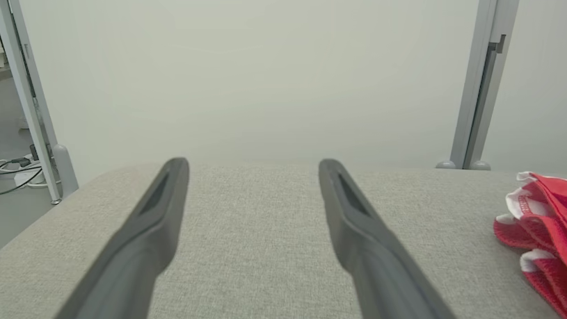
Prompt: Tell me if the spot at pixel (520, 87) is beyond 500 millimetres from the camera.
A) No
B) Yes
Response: B)

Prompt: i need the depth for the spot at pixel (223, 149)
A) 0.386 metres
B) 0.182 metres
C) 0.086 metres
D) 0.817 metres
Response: D)

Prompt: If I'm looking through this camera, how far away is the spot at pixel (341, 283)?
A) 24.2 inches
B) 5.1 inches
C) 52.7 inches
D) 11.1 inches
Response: D)

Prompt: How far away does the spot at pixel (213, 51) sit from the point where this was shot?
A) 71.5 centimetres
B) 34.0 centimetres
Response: A)

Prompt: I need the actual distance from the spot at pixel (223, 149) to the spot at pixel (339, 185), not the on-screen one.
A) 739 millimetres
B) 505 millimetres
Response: A)

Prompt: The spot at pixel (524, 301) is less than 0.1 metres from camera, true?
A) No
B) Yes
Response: A)

